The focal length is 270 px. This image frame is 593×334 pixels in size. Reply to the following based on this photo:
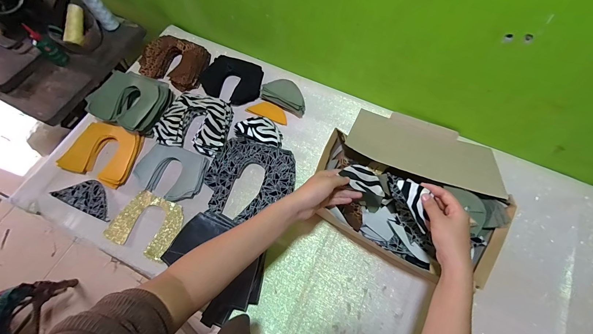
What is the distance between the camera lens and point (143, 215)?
1.978ft

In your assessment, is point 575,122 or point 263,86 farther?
point 263,86

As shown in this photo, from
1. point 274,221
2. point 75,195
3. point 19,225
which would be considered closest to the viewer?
point 274,221

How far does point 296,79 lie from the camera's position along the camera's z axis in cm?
75.2

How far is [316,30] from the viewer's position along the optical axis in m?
0.60

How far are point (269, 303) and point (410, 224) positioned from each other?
1.023ft

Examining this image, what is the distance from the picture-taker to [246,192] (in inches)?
24.69

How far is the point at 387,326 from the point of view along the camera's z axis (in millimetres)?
511

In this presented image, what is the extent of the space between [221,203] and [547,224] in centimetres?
69.3

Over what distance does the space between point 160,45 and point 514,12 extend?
0.78 m

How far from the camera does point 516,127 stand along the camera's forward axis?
1.838 feet

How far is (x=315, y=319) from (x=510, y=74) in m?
0.57

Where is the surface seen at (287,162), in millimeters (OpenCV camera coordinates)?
(-21, -11, 614)

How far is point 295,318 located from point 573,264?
1.804 feet

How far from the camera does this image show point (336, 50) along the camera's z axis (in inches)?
24.00

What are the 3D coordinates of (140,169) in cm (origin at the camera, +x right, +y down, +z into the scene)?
(-36.3, 0.6, 62.6)

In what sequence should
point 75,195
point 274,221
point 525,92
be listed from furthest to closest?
point 75,195 → point 525,92 → point 274,221

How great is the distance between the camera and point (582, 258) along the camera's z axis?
20.72 inches

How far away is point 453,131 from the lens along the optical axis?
646mm

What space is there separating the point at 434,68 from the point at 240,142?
443 mm

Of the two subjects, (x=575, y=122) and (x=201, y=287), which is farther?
(x=575, y=122)

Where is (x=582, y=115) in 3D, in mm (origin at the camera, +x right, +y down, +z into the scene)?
(511, -92, 482)

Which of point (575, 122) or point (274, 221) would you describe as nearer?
point (274, 221)
